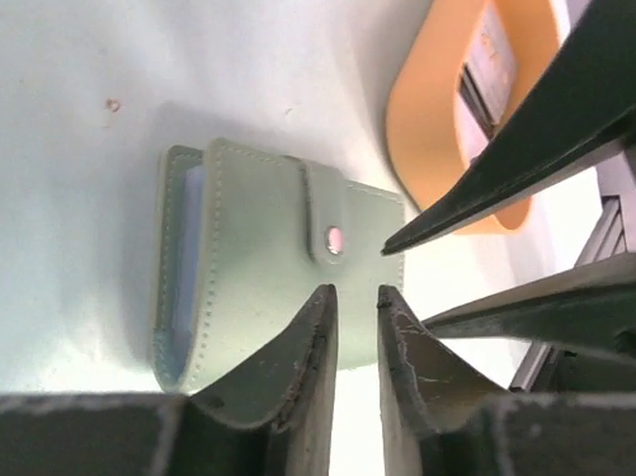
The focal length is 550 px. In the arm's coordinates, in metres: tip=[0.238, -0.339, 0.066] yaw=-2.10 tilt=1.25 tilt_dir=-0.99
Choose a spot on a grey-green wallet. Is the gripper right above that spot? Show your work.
Grey-green wallet: pixel (293, 224)
Spot straight below the gripper: (356, 296)
Error right in the picture ≈ 0.014 m (measured in the arm's xy plane; from this camera angle, the point appears left of the landing spot)
Error up in the picture ≈ 0.026 m
Picture right, in the arm's axes = (cos(yaw), sin(yaw)) = (cos(-2.10), sin(-2.10)) = (-0.505, -0.863)
Picture up, in the arm's axes = (-sin(yaw), cos(yaw)) = (0.863, -0.505)
Move = error right × picture right + error up × picture up = 0.014 × (-0.505, -0.863) + 0.026 × (0.863, -0.505) = (0.015, -0.025) m
Goal = tip + move = (0.238, -0.339) + (0.015, -0.025) = (0.253, -0.364) m
Length of the move = √(0.015² + (-0.025)²) = 0.029 m
Lined up (within 0.02 m)? 0.029 ≥ 0.02, so no
